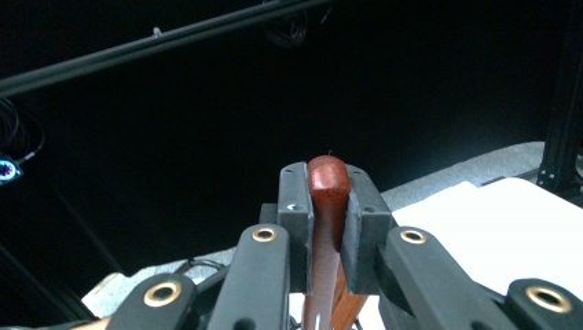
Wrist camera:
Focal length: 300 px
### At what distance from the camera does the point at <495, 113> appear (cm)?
120 centimetres

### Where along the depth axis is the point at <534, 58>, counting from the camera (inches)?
43 inches

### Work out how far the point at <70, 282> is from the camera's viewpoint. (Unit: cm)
122 centimetres

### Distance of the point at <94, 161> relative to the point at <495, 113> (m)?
1.51 metres

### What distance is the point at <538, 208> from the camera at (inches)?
18 inches

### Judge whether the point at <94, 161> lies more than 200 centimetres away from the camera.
Nope

